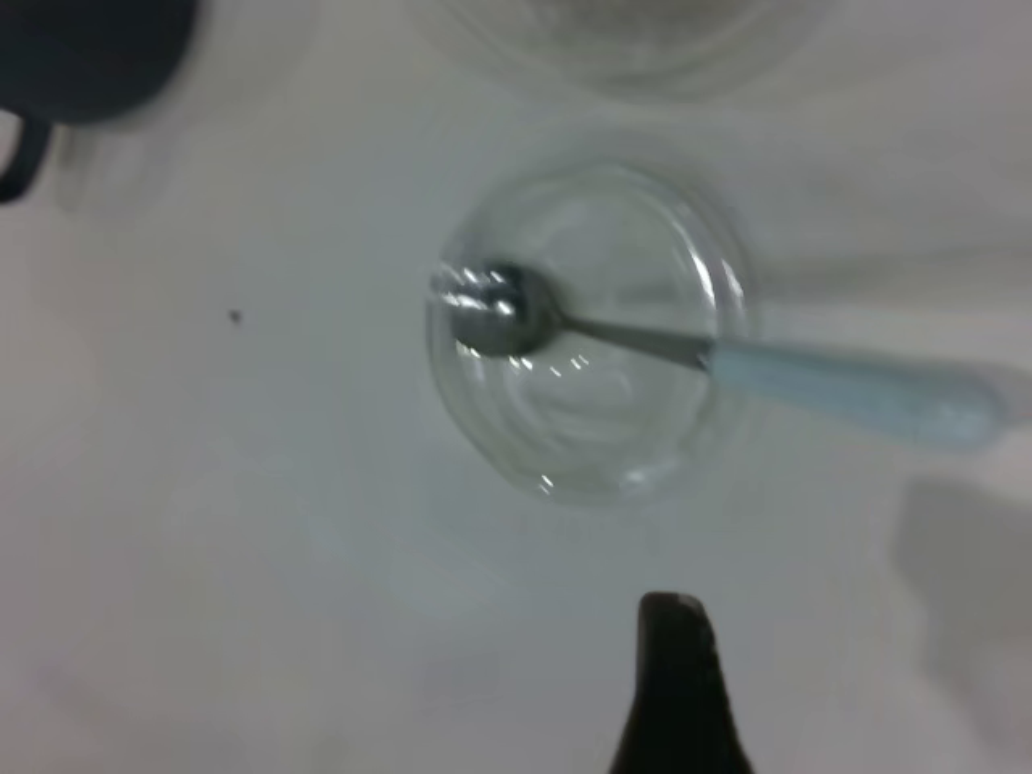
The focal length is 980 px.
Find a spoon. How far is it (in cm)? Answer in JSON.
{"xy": [507, 313], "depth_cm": 27.3}
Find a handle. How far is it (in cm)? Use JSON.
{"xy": [932, 407], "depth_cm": 23.1}
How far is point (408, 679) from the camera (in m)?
0.31
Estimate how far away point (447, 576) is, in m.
0.30
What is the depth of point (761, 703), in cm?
25.6
